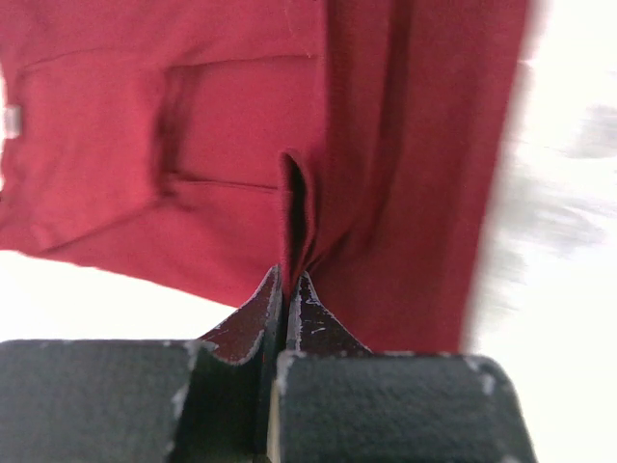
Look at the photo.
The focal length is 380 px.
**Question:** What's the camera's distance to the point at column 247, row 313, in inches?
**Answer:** 3.9 in

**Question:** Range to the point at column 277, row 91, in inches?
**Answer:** 9.6 in

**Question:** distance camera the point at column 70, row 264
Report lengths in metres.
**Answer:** 0.362 m

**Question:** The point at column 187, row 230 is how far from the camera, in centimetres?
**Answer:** 28.1 cm

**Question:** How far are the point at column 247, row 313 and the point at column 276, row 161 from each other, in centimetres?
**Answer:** 15.8 cm

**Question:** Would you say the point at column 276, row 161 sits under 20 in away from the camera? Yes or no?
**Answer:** yes

